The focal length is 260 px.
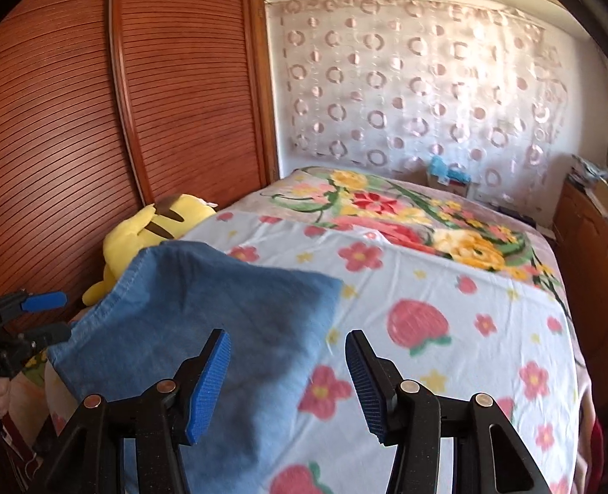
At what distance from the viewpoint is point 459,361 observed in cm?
24.7

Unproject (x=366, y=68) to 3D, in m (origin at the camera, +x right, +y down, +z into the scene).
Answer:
(0.471, -1.313, 1.605)

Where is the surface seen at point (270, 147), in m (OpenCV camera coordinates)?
(-0.176, -0.539, 1.375)

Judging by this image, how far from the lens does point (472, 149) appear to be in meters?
1.554

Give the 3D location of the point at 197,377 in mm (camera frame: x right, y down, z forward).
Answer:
(-36, 44, 79)

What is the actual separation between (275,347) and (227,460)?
114 mm

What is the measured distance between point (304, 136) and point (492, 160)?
1516 mm

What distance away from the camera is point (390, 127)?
70.36 inches

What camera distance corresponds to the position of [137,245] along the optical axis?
1.917ft

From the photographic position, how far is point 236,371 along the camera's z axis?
8.48 inches

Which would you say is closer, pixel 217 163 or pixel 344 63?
pixel 217 163

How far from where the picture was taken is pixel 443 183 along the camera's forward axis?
1626 millimetres

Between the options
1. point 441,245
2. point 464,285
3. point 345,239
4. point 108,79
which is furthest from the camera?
point 441,245

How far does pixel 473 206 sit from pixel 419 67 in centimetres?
106.1

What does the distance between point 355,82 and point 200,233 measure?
1.811 meters

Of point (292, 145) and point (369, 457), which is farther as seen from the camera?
point (292, 145)

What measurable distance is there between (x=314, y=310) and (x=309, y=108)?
6.903 ft

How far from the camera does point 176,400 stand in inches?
2.63

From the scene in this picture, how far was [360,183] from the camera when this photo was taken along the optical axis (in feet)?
4.372

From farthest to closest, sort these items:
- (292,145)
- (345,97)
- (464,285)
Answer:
(292,145)
(345,97)
(464,285)

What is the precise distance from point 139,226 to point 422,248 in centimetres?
89.4

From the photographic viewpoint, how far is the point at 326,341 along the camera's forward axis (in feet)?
0.914

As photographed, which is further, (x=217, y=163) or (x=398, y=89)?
(x=398, y=89)
